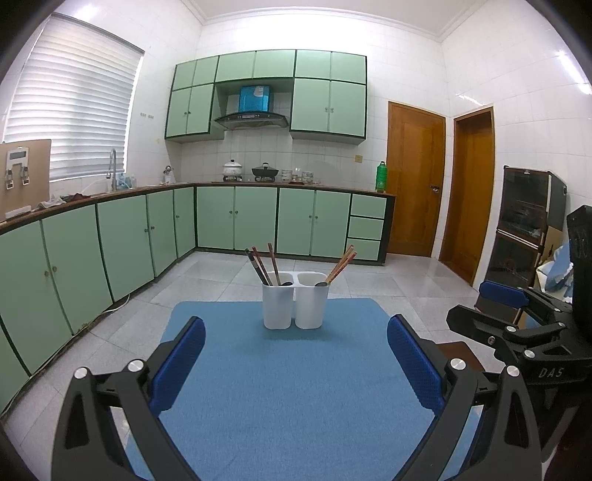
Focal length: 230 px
- The point at (440, 184) — depth in centimeters? Use a full sentence.
- In camera coordinates, the point at (440, 184) has a depth of 256cm.
- How far apart are the point at (191, 165) and the point at (398, 179) in real space, point to point in centimeters? Use a full sentence.
- The distance from the point at (191, 165) to the point at (398, 179) is 274cm.
- distance from camera to the point at (291, 124) in centimeters? Use a full sentence.
- In camera coordinates, the point at (291, 124) has a depth of 209cm.
